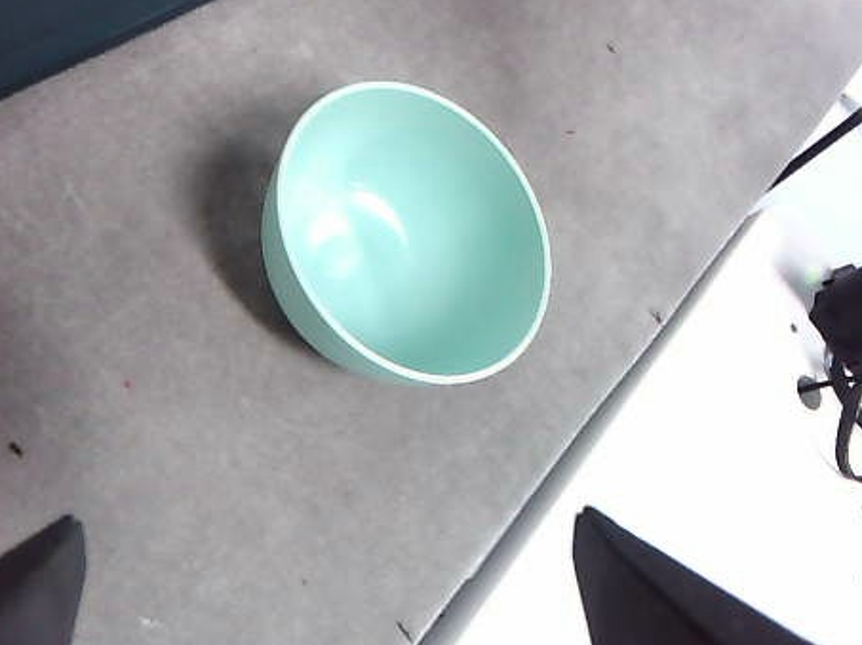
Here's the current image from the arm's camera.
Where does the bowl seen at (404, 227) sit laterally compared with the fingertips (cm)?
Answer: Looks like 3.0 centimeters right.
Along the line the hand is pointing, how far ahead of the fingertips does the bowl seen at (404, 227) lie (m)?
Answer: I'd say 0.262 meters.
